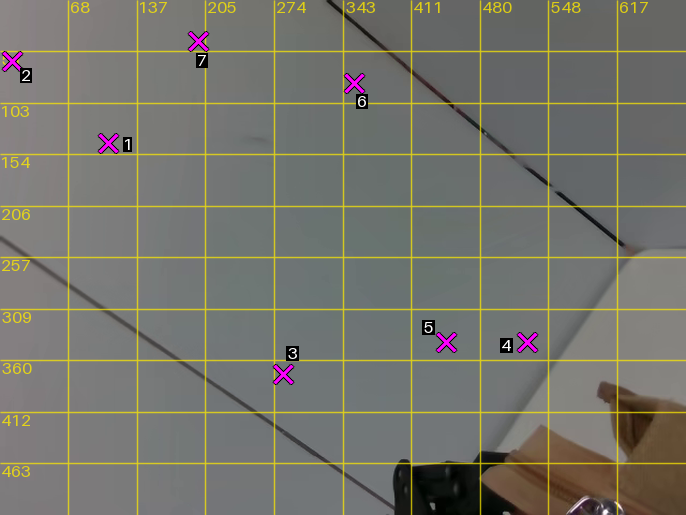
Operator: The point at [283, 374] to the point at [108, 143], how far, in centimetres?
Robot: About 30.3 centimeters.
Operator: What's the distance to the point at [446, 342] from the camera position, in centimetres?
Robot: It's roughly 74.2 centimeters from the lens.
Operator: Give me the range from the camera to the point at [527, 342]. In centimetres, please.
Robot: Around 76.2 centimeters.
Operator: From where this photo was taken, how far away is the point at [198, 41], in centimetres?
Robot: Its depth is about 69.1 centimeters.
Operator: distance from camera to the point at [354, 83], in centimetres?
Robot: 72.1 centimeters, roughly.
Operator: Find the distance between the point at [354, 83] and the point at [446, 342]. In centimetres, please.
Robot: About 31.0 centimeters, straight-line.
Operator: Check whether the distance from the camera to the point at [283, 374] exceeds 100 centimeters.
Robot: no
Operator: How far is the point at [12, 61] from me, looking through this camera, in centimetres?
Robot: 65.6 centimeters.
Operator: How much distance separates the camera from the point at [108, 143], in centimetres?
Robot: About 67.2 centimeters.
